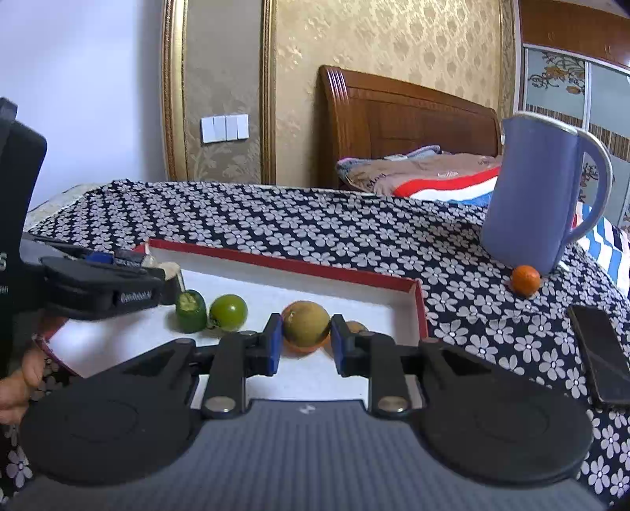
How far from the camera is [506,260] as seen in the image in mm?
369

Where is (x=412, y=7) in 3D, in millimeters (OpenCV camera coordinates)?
(602, -1361, 1148)

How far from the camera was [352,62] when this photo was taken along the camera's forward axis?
1.141 m

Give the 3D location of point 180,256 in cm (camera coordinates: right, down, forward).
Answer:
(-14.7, 0.8, 32.3)

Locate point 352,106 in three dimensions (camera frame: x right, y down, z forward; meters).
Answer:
(0.198, -0.607, 1.136)

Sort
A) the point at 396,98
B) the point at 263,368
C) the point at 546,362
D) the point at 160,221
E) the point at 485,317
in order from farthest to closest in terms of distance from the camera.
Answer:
1. the point at 396,98
2. the point at 160,221
3. the point at 485,317
4. the point at 546,362
5. the point at 263,368

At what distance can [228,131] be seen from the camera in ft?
3.155

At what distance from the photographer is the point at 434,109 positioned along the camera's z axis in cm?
143.4

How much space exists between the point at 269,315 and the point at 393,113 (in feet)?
4.313

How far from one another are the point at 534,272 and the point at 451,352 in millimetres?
332

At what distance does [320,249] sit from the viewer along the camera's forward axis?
15.50 inches

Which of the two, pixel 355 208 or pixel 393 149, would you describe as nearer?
pixel 355 208

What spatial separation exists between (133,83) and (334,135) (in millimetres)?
804

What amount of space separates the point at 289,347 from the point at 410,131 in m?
1.419

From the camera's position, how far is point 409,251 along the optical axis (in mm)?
397

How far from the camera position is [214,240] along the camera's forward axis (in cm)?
40.8

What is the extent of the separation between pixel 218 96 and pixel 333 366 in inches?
38.08

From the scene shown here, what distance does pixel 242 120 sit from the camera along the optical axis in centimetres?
96.8

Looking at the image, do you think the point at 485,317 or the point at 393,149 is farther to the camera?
the point at 393,149

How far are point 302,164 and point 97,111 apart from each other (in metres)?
0.856

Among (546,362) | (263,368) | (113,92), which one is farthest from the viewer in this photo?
(113,92)

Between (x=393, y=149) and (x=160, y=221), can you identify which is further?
(x=393, y=149)

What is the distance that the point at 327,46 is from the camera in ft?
3.433
